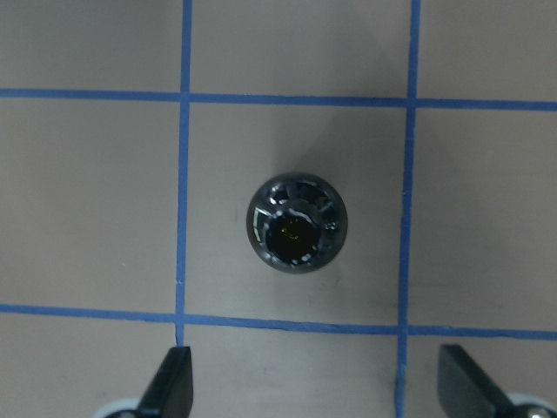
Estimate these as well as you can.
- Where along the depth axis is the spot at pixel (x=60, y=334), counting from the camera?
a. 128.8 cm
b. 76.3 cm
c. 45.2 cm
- c
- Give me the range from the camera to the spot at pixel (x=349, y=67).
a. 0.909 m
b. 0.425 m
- b
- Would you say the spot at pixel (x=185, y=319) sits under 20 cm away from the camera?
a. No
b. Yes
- a
